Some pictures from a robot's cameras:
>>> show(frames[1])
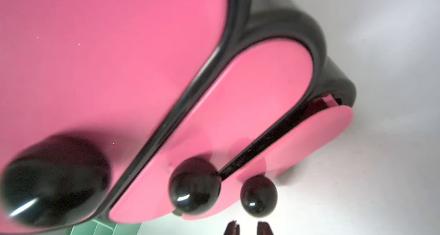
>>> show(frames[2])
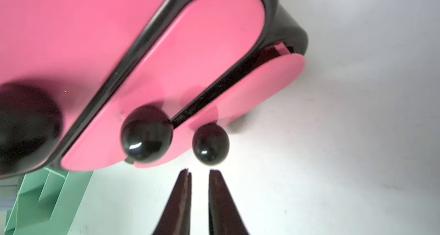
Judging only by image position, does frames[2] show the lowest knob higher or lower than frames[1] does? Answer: Higher
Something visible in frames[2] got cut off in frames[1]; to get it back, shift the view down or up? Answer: Down
